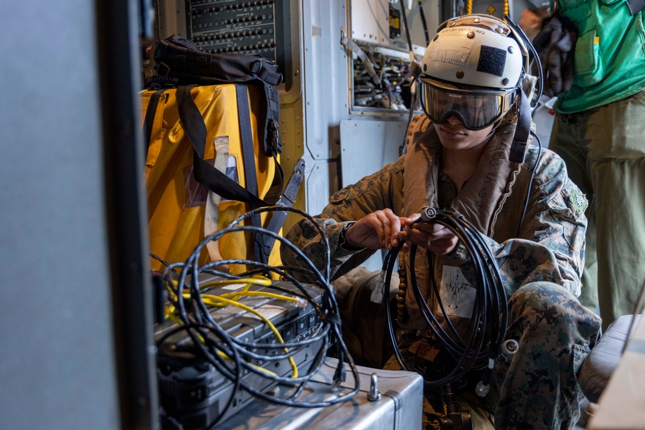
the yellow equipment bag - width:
35 centimetres.
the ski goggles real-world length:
19 centimetres.
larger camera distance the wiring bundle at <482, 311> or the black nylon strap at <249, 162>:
The black nylon strap.
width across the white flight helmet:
21 centimetres.
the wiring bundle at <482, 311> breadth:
22 centimetres.
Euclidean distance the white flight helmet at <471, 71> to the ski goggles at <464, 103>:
7 centimetres.
